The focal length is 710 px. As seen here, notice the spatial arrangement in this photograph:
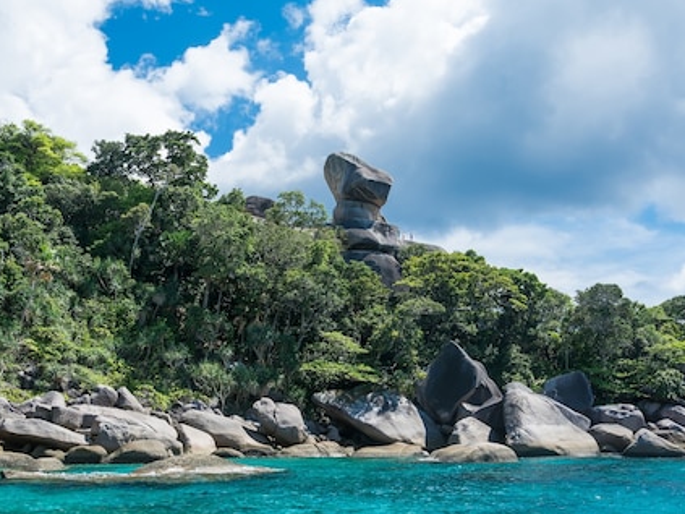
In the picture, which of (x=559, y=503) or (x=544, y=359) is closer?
(x=559, y=503)

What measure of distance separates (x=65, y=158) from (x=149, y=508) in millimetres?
41581

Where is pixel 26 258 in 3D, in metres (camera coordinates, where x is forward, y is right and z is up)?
(32.97, -14.49, -0.08)

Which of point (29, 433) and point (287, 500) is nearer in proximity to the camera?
point (287, 500)

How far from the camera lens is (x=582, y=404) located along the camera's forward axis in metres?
35.5

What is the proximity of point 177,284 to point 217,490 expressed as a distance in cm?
2345

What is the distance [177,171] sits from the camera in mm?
43838

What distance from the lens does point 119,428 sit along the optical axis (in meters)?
23.4

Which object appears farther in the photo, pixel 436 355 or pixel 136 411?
pixel 436 355

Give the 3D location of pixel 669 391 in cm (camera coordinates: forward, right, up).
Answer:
(3759, 1764, -725)

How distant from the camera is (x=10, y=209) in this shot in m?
35.6

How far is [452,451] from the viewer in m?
27.8

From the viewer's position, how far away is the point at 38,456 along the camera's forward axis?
871 inches

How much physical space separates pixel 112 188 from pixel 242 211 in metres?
8.08

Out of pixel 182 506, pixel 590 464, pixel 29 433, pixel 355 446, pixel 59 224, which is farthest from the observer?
pixel 59 224

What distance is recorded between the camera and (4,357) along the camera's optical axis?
28844mm

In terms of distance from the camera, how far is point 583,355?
4238 cm

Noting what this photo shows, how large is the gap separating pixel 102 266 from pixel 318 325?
11655mm

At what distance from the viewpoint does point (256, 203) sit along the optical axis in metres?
64.9

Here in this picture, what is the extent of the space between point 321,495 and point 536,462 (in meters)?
12.4

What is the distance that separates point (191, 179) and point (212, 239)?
26.9 ft

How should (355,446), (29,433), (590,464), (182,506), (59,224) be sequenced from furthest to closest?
1. (59,224)
2. (355,446)
3. (590,464)
4. (29,433)
5. (182,506)

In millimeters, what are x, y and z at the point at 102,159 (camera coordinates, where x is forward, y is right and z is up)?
(48816, -16337, 6631)
